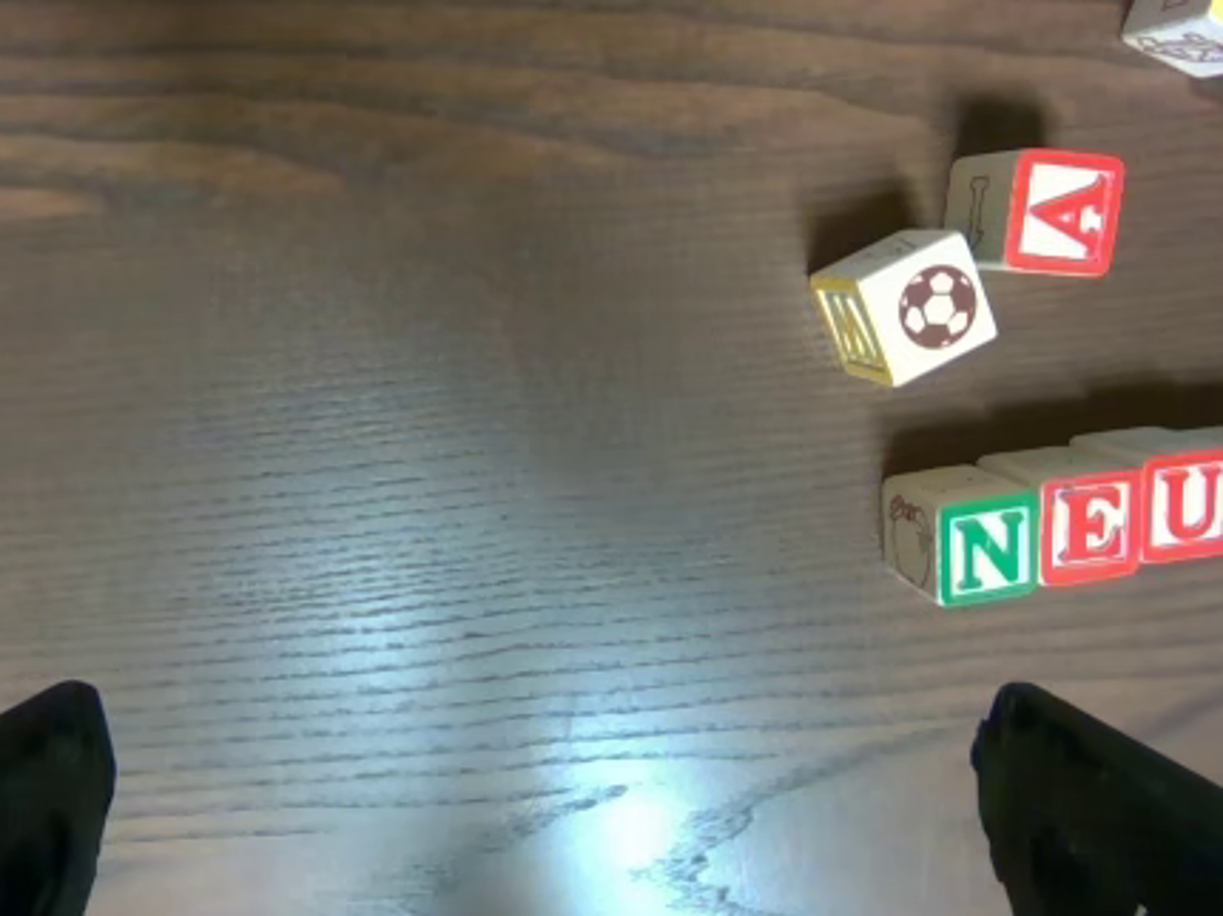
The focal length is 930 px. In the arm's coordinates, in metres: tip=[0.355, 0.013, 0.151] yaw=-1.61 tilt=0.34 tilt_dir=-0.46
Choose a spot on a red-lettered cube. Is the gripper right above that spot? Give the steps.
Red-lettered cube: at (1031, 197)
Going straight down, the gripper lands at: (447, 450)
Error right in the image ≈ 0.144 m
Error up in the image ≈ 0.068 m
Image right, in the arm's axes = (cos(yaw), sin(yaw)) = (cos(-1.61), sin(-1.61)) = (-0.039, -0.999)
Image up, in the arm's axes = (-sin(yaw), cos(yaw)) = (0.999, -0.039)
Move = error right × image right + error up × image up = 0.144 × (-0.039, -0.999) + 0.068 × (0.999, -0.039) = (0.062, -0.147) m
Goal = tip + move = (0.355, 0.013) + (0.062, -0.147) = (0.417, -0.134) m
Length of the move = √(0.062² + (-0.147)²) = 0.160 m
Lined up (within 0.02 m)? 0.160 ≥ 0.02, so no
